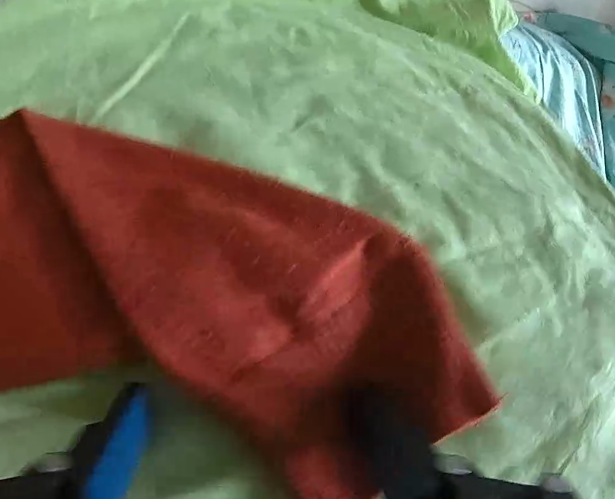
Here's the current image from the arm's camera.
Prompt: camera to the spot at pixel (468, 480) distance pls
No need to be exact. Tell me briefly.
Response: Approximately 64 millimetres.

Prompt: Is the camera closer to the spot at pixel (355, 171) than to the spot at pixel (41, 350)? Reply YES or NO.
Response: NO

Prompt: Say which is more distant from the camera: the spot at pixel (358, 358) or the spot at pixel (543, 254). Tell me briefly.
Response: It would be the spot at pixel (543, 254).

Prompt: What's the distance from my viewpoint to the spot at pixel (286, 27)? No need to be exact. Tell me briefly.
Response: 226 millimetres or so.

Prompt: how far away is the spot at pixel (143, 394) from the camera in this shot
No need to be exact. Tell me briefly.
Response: 89 millimetres from the camera.

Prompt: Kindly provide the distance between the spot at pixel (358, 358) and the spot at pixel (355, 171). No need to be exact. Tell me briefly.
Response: The distance is about 78 millimetres.

